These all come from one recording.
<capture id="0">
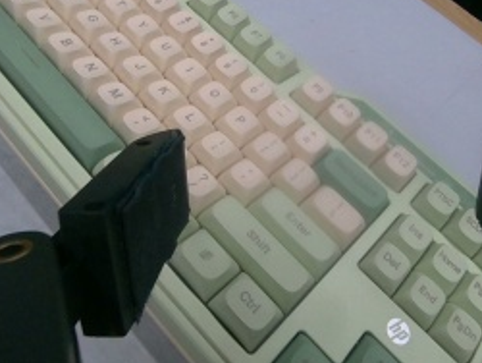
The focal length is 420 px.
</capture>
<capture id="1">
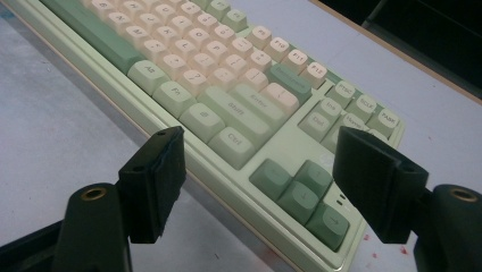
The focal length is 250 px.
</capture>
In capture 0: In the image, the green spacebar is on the left.
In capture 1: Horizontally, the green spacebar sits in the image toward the left.
